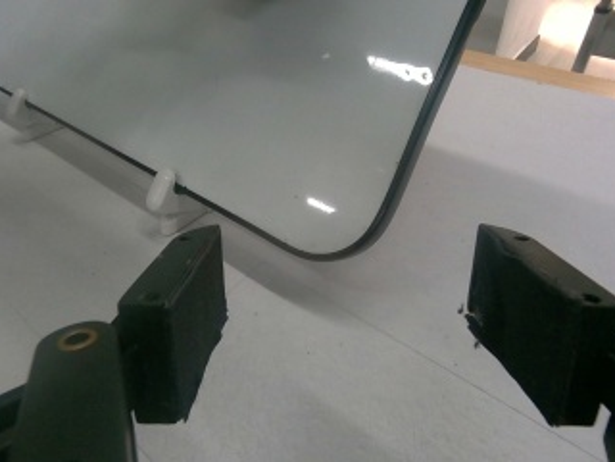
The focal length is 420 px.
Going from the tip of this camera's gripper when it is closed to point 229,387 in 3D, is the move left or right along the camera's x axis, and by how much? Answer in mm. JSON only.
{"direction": "left", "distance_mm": 40}

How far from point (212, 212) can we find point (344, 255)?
0.100 meters

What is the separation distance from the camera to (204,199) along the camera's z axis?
204 millimetres

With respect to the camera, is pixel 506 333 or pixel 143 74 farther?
pixel 143 74

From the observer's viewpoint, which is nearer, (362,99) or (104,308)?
(362,99)

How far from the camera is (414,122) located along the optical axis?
158 mm

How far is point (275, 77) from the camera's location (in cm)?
18.9

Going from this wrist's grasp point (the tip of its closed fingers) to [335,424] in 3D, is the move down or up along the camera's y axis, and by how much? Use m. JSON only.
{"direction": "down", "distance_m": 0.063}

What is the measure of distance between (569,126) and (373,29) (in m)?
0.212

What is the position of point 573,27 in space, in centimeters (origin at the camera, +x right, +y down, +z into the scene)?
(118.1, -90.0, 182.7)

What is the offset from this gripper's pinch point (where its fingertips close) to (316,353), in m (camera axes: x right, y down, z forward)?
(-0.006, 0.044, 0.060)

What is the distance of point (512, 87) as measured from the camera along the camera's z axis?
35.1 centimetres

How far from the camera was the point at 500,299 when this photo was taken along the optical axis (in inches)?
3.45

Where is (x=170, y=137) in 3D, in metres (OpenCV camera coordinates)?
(-0.072, -0.049, 0.218)

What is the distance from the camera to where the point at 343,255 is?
0.168 m

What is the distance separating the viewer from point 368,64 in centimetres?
16.8

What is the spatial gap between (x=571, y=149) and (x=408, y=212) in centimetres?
13.7

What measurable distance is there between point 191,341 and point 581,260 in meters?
0.204

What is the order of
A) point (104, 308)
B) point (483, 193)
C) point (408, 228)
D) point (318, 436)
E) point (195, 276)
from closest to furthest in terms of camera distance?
point (195, 276) → point (318, 436) → point (104, 308) → point (408, 228) → point (483, 193)

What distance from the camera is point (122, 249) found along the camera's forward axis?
221mm

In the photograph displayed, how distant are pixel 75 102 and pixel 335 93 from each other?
0.595 ft

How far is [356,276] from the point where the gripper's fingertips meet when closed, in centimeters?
9.2

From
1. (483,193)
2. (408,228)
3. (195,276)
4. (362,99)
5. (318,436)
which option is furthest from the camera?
(483,193)

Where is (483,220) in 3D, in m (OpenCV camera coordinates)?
(0.097, -0.006, 0.229)

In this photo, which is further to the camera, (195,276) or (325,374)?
(325,374)

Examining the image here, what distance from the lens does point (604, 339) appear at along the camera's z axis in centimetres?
6.7
